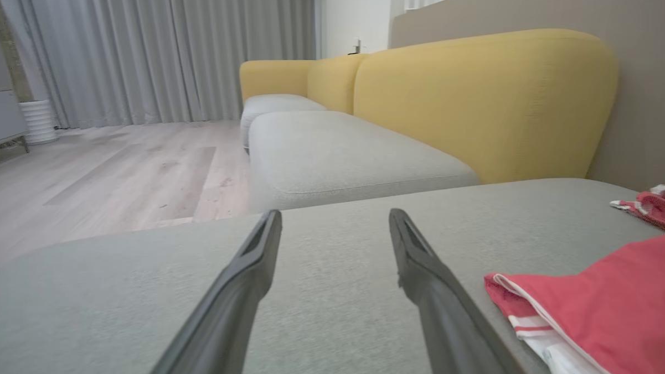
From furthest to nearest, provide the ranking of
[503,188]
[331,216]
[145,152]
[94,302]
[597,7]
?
[145,152], [597,7], [503,188], [331,216], [94,302]

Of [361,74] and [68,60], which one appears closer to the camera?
[361,74]

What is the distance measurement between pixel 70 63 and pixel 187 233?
12.235 ft

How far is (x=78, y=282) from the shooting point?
254mm

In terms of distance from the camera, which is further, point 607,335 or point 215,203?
point 215,203

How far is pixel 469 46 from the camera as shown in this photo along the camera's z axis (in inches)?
31.20

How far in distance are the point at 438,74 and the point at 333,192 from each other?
0.60 m

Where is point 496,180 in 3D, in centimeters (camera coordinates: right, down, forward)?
(43.1, -1.8, 70.1)

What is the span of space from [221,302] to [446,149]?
904 mm

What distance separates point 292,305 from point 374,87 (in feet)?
4.20

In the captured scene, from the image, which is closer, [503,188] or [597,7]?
[503,188]

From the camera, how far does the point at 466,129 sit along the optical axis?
0.78 meters

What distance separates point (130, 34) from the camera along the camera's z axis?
2814 millimetres

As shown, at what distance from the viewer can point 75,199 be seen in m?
1.27

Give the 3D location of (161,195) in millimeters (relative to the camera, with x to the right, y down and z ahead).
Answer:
(-840, 40, 1322)

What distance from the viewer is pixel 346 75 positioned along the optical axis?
1.65 m

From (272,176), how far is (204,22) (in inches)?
126.57

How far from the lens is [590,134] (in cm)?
65.6

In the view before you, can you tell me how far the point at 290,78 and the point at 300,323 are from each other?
2776 mm

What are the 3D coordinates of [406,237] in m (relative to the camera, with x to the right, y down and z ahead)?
(0.025, 0.017, 0.090)

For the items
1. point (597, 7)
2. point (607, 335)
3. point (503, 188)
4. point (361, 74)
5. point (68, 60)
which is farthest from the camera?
point (68, 60)

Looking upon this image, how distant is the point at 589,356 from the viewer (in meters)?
0.15

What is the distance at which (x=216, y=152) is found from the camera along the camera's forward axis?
79.79 inches
